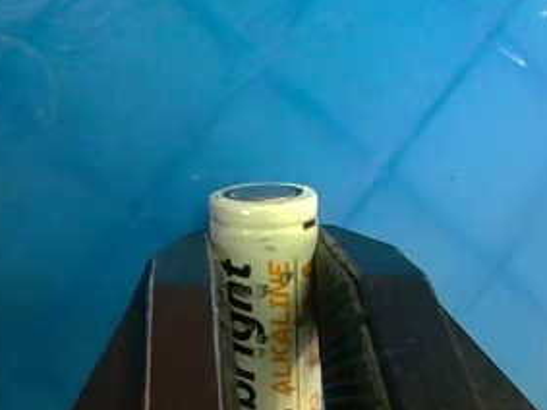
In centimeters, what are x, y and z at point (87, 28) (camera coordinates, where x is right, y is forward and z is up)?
(-2.4, 9.8, 2.3)

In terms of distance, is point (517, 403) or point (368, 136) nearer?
point (517, 403)

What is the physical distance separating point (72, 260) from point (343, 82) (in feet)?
0.153

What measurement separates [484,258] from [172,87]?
58 millimetres

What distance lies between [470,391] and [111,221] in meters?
0.052

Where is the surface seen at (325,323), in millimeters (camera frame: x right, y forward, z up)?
(6, 93, -14)

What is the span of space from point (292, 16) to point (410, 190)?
3.2 cm

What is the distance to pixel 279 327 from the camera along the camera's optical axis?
3.77 inches

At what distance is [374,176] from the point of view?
0.118 meters

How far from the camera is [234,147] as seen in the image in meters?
0.108

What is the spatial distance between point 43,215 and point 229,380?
0.042 meters

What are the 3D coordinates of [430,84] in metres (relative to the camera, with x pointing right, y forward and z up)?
(0.023, 0.120, 0.018)

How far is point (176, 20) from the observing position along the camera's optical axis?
0.338 ft

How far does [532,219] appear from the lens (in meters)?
0.131

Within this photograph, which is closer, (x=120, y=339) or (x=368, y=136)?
(x=120, y=339)

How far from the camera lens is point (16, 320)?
99mm

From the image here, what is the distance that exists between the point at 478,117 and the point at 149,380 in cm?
7.7

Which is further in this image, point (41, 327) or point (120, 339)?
point (41, 327)

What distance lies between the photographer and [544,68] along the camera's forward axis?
12.8 centimetres

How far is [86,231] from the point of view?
101 millimetres

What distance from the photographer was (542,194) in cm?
13.1
